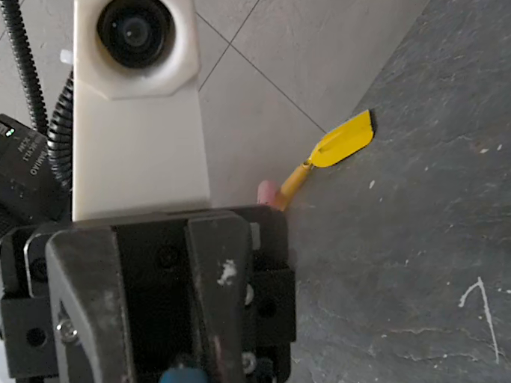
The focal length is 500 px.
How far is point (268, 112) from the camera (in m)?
0.76
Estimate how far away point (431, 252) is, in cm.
43.0
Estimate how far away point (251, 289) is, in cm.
16.6
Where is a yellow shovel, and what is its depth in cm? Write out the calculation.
Position in the image: (349, 136)
Edges: (277, 193), (371, 121)
Size in the image = √((371 - 277)² + (193 - 121)²) = 118 px
True size ≈ 15.1 cm
Distance from the camera = focal length × true size / size in the image = 500 × 15.1 / 118 = 64.0 cm
